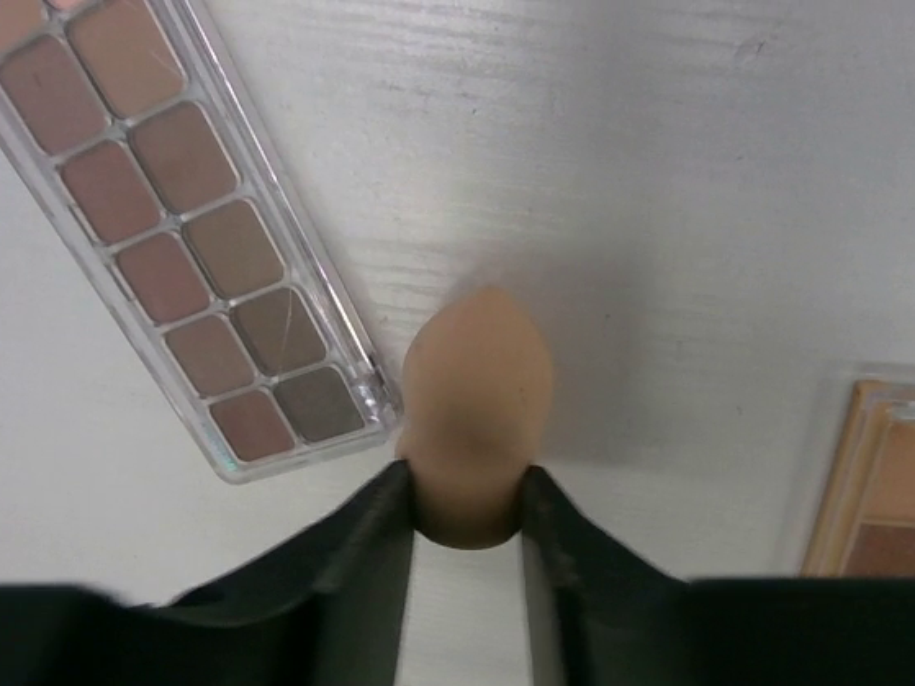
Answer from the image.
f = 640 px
> For a 70 mm opening, is the peach sponge at (x=475, y=395) narrow enough?
Yep.
> If you measured the peach sponge at (x=475, y=395) with a tape, what would you get along its longest side, in millimetres? Just the number.
57
> what depth is the long nude palette at (x=174, y=215) at
Measure in millimetres. Just the number.
143
> Find the distance between the peach sponge at (x=475, y=395) and the camera. Measure in millimetres. Just the number.
125
